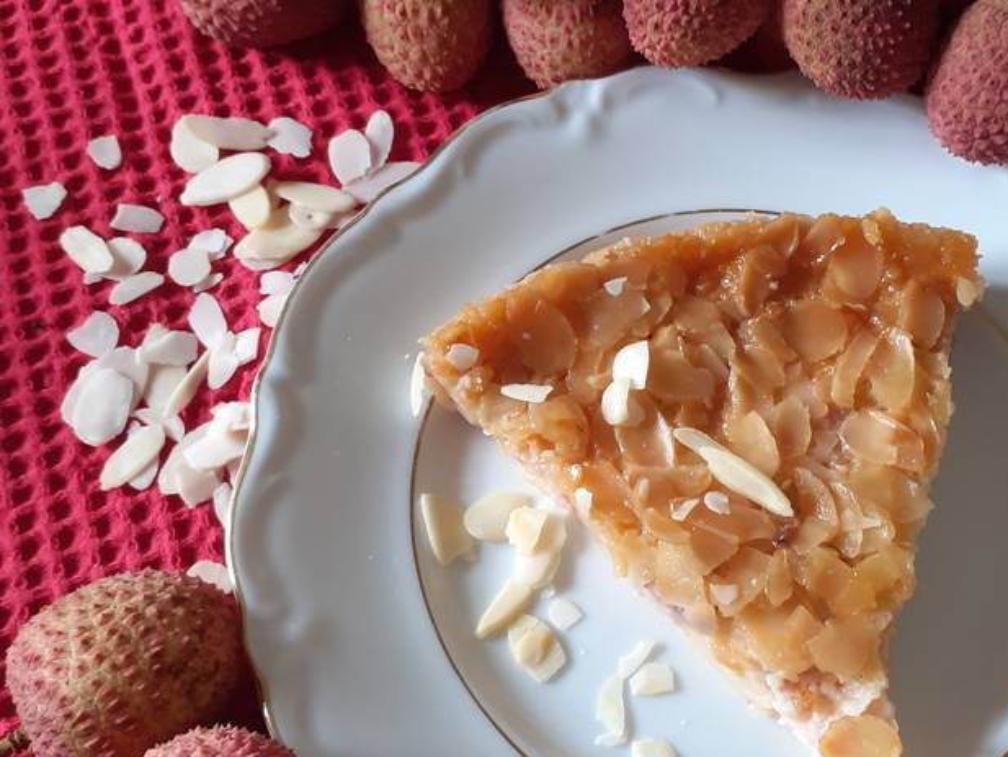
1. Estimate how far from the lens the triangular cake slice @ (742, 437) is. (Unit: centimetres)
The triangular cake slice @ (742, 437) sits about 38.9 centimetres away.
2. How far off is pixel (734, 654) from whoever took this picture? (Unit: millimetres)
380 millimetres, roughly.
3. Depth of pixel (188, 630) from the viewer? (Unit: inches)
That's 14.3 inches.
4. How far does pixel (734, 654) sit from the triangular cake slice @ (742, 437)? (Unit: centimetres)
Around 4.0 centimetres.
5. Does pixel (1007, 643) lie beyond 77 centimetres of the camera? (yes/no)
no
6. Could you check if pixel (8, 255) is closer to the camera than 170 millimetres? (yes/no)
no
